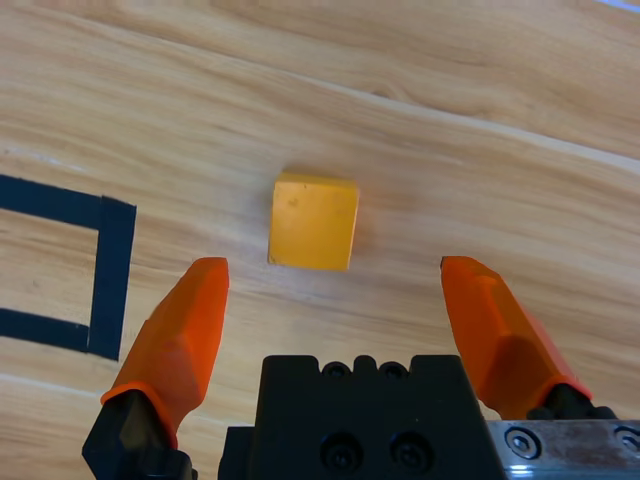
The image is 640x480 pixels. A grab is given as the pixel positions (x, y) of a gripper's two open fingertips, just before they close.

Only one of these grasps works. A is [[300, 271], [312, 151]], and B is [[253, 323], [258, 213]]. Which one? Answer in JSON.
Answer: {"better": "A", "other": "slips"}

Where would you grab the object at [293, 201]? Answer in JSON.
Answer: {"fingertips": [[257, 207], [371, 221]]}

